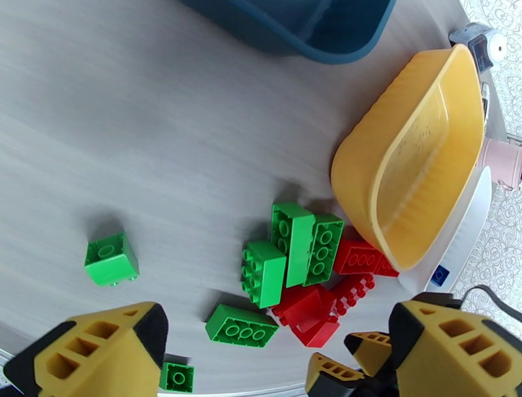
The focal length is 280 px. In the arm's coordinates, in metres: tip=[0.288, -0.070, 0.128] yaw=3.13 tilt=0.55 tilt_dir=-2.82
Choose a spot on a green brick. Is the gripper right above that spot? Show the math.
Green brick: pixel (232, 326)
Spot straight below the gripper: (186, 214)
Gap right in the picture ≈ 0.021 m
Gap up in the picture ≈ -0.103 m
Picture right, in the arm's axes = (cos(yaw), sin(yaw)) = (cos(3.13), sin(3.13)) = (-1.000, 0.012)
Picture up, in the arm's axes = (-sin(yaw), cos(yaw)) = (-0.012, -1.000)
Move = gap right · picture right + gap up · picture up = 0.021 · (-1.000, 0.012) + (-0.103) · (-0.012, -1.000) = (-0.020, 0.103) m
Goal = tip + move = (0.288, -0.070) + (-0.020, 0.103) = (0.268, 0.033) m
Length of the move = √((-0.020)² + 0.103²) = 0.105 m
Lined up (within 0.02 m)? 0.105 ≥ 0.02, so no
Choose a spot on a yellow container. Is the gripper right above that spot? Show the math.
Yellow container: pixel (403, 166)
Spot straight below the gripper: (186, 214)
Gap right in the picture ≈ 0.244 m
Gap up in the picture ≈ 0.014 m
Picture right, in the arm's axes = (cos(yaw), sin(yaw)) = (cos(3.13), sin(3.13)) = (-1.000, 0.012)
Picture up, in the arm's axes = (-sin(yaw), cos(yaw)) = (-0.012, -1.000)
Move = gap right · picture right + gap up · picture up = 0.244 · (-1.000, 0.012) + 0.014 · (-0.012, -1.000) = (-0.244, -0.011) m
Goal = tip + move = (0.288, -0.070) + (-0.244, -0.011) = (0.044, -0.081) m
Length of the move = √((-0.244)² + (-0.011)²) = 0.244 m
Lined up (within 0.02 m)? 0.244 ≥ 0.02, so no
